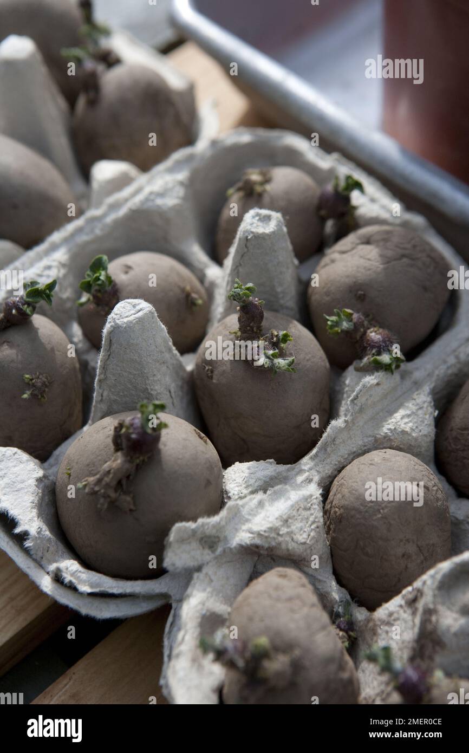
Query: Judging by the image, how wide do you think the brown potato at (152, 494) is in centimeters? Use a full sentence.
Result: To grasp the brown potato at (152, 494), the gripper must open about 4.8cm.
Query: Please report the distance between the lens and the brown potato at (152, 494). Answer in centimeters. Use a full sentence.
Result: The scene depth at the brown potato at (152, 494) is 28.9cm.
